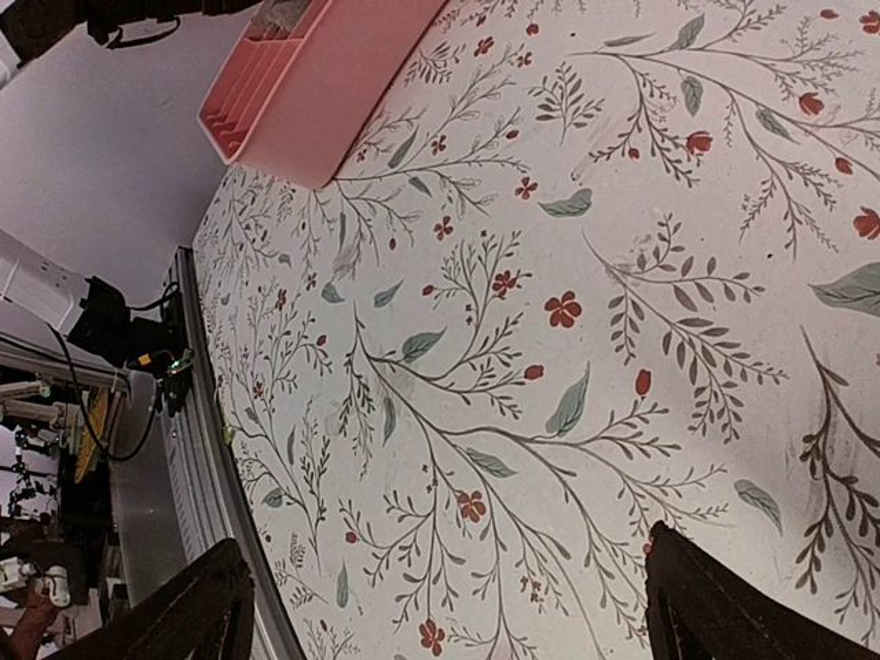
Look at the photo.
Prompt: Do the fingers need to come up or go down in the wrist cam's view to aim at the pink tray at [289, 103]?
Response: up

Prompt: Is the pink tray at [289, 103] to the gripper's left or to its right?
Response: left

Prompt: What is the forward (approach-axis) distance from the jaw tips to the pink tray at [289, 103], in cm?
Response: 27.4

